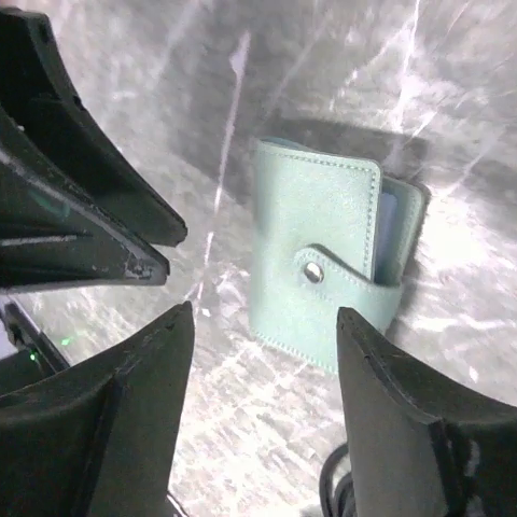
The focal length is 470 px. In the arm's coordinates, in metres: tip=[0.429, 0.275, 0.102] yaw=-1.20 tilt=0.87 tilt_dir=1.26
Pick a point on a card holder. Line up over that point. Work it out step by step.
Card holder: at (331, 253)
Spot straight below the gripper: (370, 261)
Offset right in the image: about -0.019 m
Offset up in the image: about -0.001 m
Image right, in the arm's axes = (cos(yaw), sin(yaw)) = (cos(-1.20), sin(-1.20)) = (0.362, -0.932)
Image up, in the arm's axes = (-sin(yaw), cos(yaw)) = (0.932, 0.362)
Move = offset right * image right + offset up * image up = -0.019 * (0.362, -0.932) + (-0.001) * (0.932, 0.362) = (-0.008, 0.017) m
New position = tip + move = (0.429, 0.275) + (-0.008, 0.017) = (0.421, 0.292) m
Length of the move = sqrt((-0.008)^2 + 0.017^2) = 0.019 m
Lined up to begin with (within 0.02 m)? 0.019 < 0.02, so yes
